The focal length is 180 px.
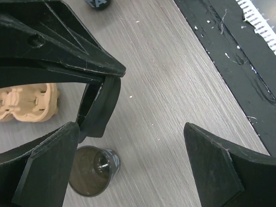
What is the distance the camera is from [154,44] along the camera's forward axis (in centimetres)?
42.6

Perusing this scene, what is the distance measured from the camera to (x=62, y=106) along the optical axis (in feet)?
1.513

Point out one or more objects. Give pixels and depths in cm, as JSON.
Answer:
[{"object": "small cup", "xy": [92, 171], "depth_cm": 38.2}]

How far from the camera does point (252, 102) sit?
0.357 metres

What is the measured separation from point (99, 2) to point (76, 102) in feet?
0.815

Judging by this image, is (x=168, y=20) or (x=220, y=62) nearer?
(x=220, y=62)

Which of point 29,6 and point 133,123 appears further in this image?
point 133,123

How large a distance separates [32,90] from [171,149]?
364 millimetres

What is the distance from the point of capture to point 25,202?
75 mm

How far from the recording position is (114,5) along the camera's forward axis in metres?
0.469

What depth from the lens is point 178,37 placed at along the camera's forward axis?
1.359 feet

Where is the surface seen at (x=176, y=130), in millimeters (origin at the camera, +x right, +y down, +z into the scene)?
(80, 58, 384)

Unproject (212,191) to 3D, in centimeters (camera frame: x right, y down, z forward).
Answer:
(4.1, 4.8, 9.9)

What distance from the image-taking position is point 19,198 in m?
0.071

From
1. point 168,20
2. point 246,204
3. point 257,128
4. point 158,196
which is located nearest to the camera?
point 246,204

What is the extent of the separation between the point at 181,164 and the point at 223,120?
0.123 metres

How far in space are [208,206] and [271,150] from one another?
0.310 metres

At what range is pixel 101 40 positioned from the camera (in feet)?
1.515
